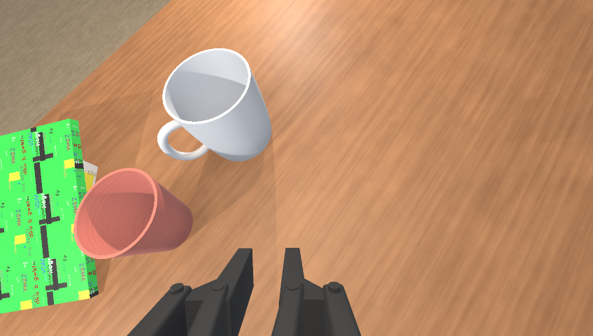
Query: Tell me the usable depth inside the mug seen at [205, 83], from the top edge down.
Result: 0.101 meters
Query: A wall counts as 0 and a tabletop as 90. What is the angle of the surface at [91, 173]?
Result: 0 deg
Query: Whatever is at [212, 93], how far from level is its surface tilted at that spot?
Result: 87 deg
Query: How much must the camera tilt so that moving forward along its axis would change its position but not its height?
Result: 65 deg
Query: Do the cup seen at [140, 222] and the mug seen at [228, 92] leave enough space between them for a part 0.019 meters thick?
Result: yep
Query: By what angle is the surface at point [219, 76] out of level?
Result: 89 deg
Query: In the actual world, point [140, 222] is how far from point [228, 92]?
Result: 0.197 meters
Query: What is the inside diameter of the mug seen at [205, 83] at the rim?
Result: 0.091 meters
